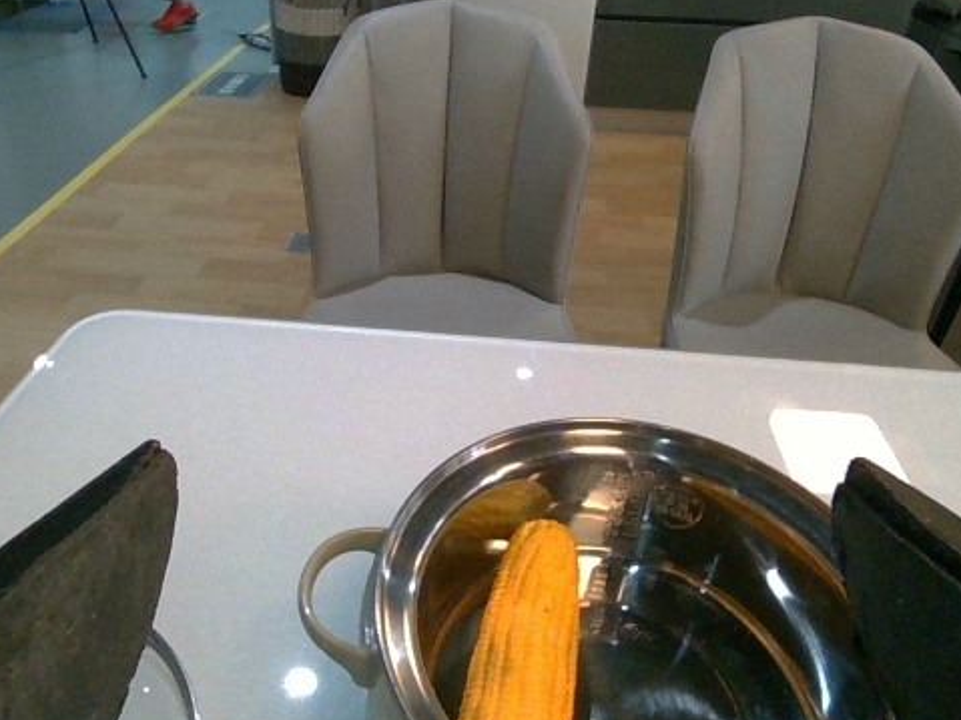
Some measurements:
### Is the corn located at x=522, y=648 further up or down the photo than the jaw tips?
Down.

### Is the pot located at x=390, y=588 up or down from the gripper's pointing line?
Down.

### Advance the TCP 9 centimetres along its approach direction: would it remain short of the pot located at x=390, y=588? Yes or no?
Yes.

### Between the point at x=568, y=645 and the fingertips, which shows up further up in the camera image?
The fingertips.

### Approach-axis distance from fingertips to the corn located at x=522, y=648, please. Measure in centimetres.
15.6 centimetres.

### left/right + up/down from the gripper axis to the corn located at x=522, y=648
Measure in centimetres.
Right: 3.4 centimetres, then down: 24.1 centimetres.

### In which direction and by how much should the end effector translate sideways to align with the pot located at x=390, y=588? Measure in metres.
Left: 0.026 metres.

